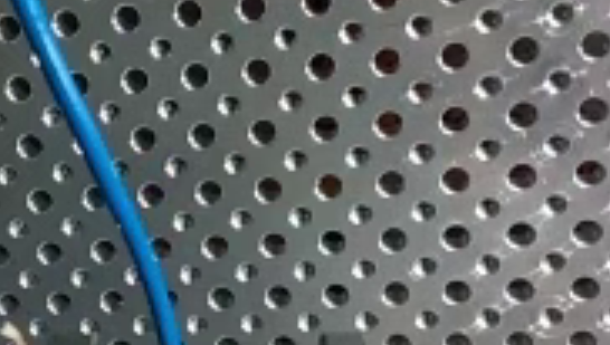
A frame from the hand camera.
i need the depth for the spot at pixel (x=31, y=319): About 360 mm.
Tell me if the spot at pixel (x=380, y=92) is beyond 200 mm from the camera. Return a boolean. True
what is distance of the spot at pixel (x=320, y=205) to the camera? About 338 mm.
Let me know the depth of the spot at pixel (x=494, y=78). About 323 mm.
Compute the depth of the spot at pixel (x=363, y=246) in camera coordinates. About 342 mm.
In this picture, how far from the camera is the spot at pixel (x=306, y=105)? About 326 mm.
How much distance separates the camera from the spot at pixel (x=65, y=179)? About 341 mm.
